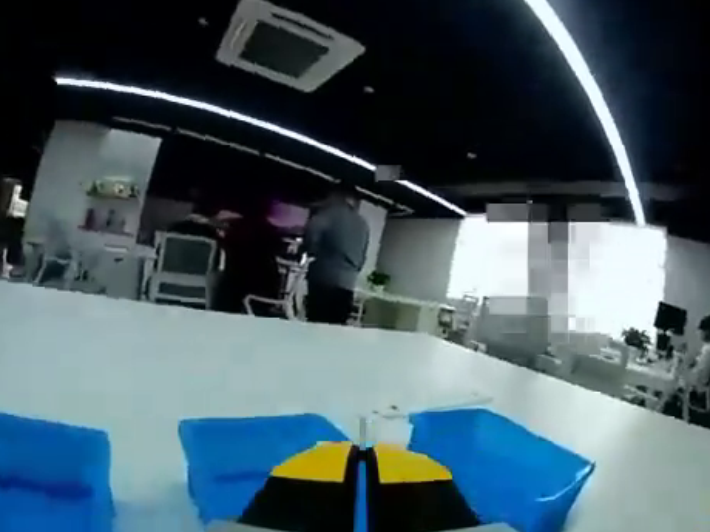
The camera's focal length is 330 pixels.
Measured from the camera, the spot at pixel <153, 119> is 3.6 metres away.
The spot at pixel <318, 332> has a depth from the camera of 0.9 metres.
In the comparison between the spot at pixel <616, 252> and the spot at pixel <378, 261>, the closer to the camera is the spot at pixel <616, 252>.
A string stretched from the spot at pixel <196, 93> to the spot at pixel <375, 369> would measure 3.5 metres.
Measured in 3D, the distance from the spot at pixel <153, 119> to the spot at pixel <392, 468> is 5.0 metres.
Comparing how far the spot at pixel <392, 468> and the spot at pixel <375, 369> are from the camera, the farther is the spot at pixel <375, 369>.
